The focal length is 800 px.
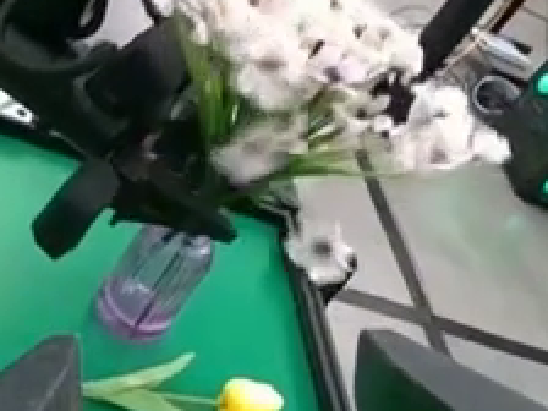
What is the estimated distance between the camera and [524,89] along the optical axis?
3.914m

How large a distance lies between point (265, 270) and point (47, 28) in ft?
1.251

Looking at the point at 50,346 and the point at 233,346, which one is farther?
the point at 233,346

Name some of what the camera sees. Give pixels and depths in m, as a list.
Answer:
- purple vase (152,280): 0.567 m

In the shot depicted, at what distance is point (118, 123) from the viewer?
483 mm

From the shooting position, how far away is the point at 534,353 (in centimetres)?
271.0

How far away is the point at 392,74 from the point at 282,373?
33.6cm

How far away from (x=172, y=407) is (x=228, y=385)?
0.054 metres

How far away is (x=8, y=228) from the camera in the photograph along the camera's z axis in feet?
2.080

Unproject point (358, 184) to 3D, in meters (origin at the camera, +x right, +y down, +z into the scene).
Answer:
(0.284, -0.072, 2.941)

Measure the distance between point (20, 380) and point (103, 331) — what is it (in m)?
0.542

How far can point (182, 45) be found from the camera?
445 mm

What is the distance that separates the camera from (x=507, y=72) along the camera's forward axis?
4303mm

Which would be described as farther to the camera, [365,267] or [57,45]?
[365,267]

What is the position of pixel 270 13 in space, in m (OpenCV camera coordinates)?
(-0.004, -0.101, 0.429)

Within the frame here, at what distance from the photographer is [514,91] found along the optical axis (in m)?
4.074

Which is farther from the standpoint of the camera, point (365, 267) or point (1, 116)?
point (365, 267)

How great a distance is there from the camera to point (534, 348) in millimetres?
2724
